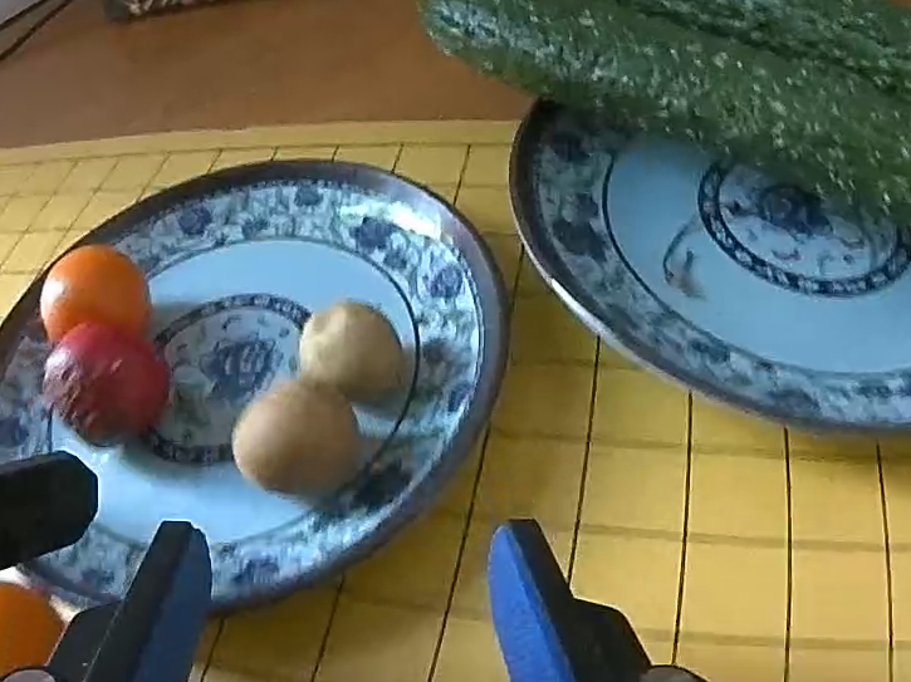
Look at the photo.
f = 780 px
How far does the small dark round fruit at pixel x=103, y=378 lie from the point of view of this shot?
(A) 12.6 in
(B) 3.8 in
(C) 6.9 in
(C) 6.9 in
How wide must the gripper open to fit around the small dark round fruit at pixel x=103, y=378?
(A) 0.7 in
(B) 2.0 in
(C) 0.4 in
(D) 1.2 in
(D) 1.2 in
